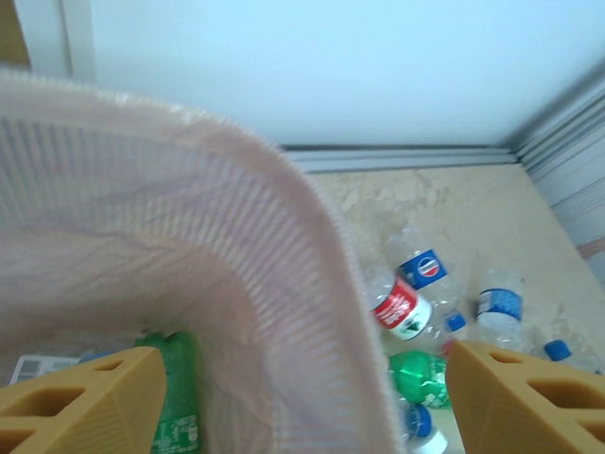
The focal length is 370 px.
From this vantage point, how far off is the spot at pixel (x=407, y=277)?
52.7 cm.
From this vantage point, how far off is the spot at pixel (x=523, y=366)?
7.5 cm.
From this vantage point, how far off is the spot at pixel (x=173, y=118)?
16.2 cm.
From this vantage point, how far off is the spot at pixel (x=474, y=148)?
85.3 cm.
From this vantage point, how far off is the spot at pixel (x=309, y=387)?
17.1 cm.
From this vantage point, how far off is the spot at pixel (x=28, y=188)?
18.5 cm.
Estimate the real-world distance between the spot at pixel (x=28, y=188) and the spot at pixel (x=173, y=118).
9.0 cm.
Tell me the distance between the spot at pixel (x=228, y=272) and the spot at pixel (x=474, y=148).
78.4 cm.
